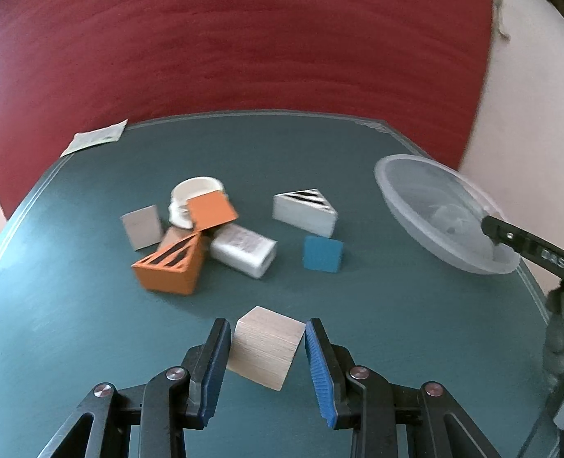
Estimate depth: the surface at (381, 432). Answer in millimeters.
44 mm
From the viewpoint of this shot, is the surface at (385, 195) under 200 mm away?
No
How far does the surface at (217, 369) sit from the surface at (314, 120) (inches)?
20.4 in
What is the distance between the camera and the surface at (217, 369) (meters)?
0.079 m
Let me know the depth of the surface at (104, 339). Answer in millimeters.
133 mm
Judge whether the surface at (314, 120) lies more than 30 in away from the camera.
No
